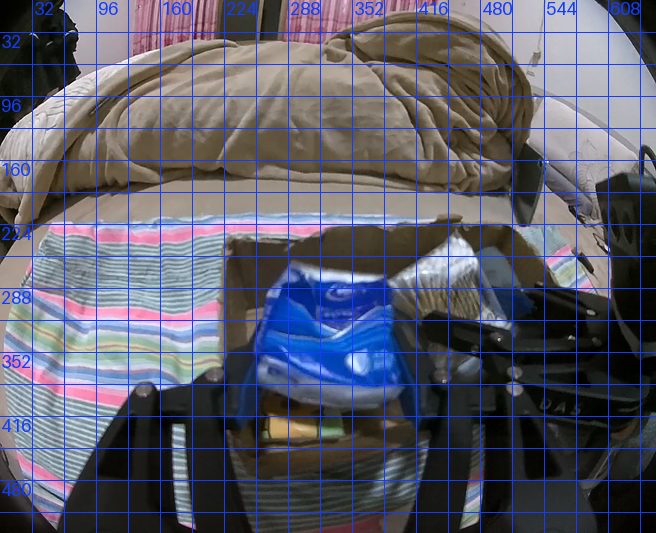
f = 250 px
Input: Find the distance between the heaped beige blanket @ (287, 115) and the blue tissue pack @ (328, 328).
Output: roughly 328 mm
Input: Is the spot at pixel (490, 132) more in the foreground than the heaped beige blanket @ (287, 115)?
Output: no
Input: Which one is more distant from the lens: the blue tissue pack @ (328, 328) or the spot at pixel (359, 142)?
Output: the spot at pixel (359, 142)
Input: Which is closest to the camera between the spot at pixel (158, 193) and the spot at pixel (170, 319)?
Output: the spot at pixel (170, 319)
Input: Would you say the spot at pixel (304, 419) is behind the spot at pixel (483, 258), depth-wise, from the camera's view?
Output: no
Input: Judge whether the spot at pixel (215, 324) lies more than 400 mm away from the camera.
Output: no
